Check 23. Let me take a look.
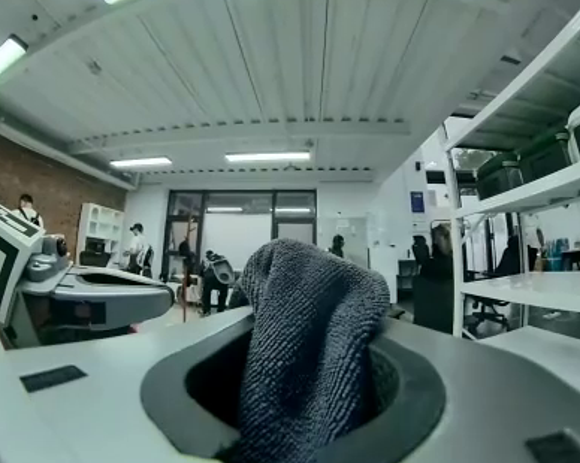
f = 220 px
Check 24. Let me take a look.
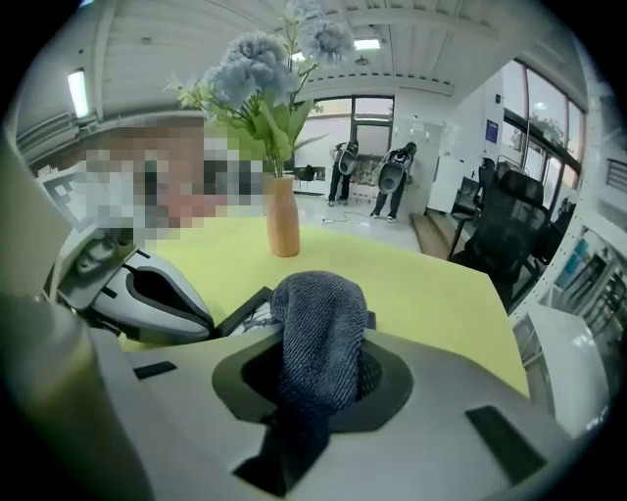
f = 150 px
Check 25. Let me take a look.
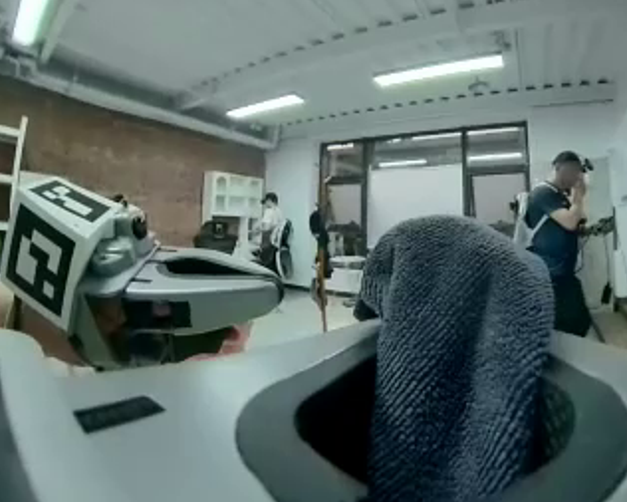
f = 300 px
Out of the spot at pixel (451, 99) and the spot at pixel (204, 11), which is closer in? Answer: Of the two, the spot at pixel (451, 99) and the spot at pixel (204, 11), the one nearest the camera is the spot at pixel (204, 11).
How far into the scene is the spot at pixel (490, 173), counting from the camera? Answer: The spot at pixel (490, 173) sits 348 cm from the camera.
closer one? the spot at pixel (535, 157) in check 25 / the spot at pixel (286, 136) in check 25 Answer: From the camera's viewpoint, the closer of the spot at pixel (535, 157) in check 25 and the spot at pixel (286, 136) in check 25 is the spot at pixel (535, 157) in check 25.
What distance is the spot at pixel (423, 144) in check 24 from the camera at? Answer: In camera coordinates, the spot at pixel (423, 144) in check 24 has a depth of 197 cm.
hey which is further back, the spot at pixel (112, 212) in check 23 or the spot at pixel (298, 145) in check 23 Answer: Looking at the spot at pixel (112, 212) in check 23 and the spot at pixel (298, 145) in check 23, the one further back is the spot at pixel (112, 212) in check 23.
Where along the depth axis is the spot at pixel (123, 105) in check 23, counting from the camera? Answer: Looking through the camera, the spot at pixel (123, 105) in check 23 is about 227 cm away.
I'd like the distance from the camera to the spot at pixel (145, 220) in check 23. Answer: The spot at pixel (145, 220) in check 23 is at a depth of 484 cm.
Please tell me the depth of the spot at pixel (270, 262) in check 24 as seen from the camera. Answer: In camera coordinates, the spot at pixel (270, 262) in check 24 has a depth of 25 cm.
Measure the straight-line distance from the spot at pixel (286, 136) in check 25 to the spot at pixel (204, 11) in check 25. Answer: Between the spot at pixel (286, 136) in check 25 and the spot at pixel (204, 11) in check 25, the distance is 331 cm.
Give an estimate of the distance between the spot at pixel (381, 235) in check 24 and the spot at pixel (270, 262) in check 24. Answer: The direct distance between the spot at pixel (381, 235) in check 24 and the spot at pixel (270, 262) in check 24 works out to 214 cm.
